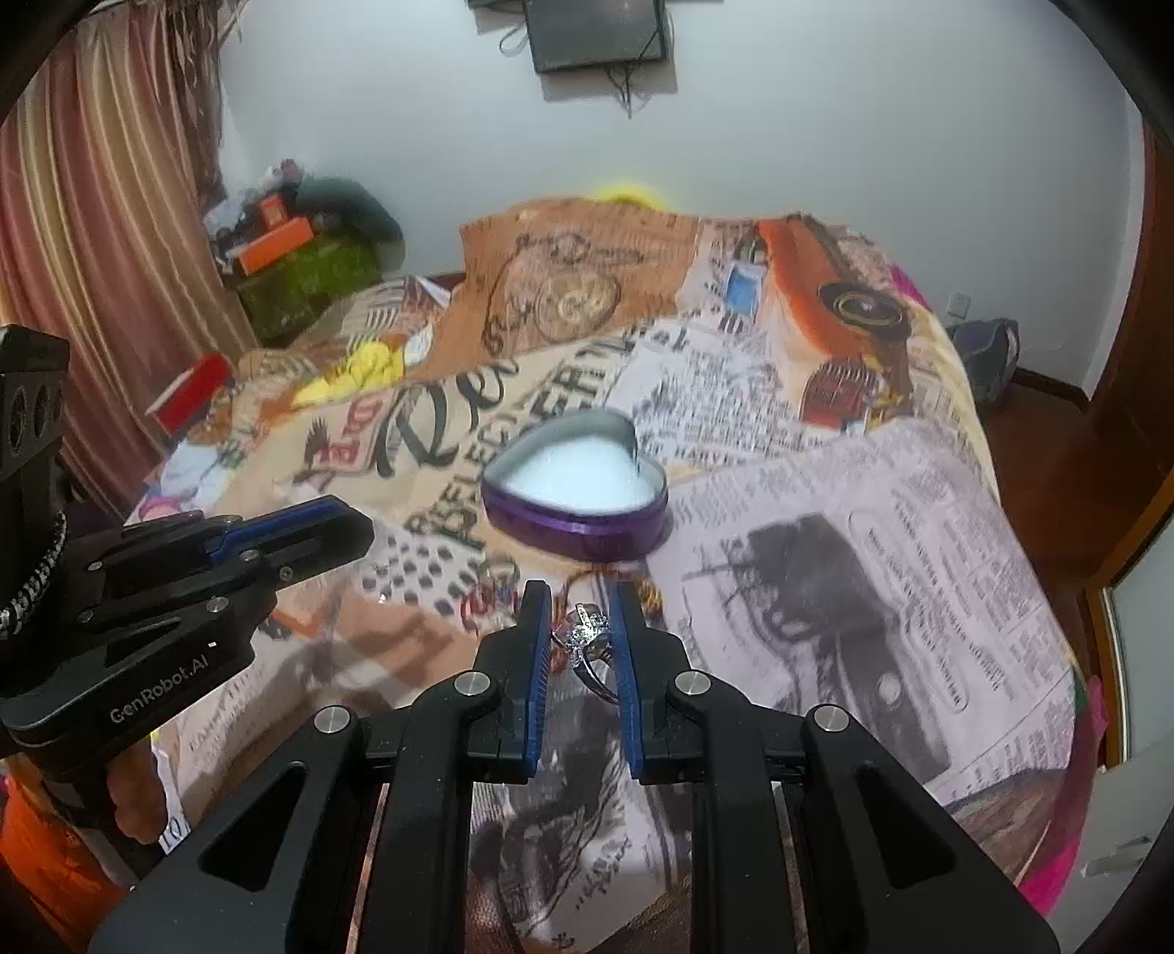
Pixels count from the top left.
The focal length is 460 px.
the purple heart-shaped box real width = 0.10m.
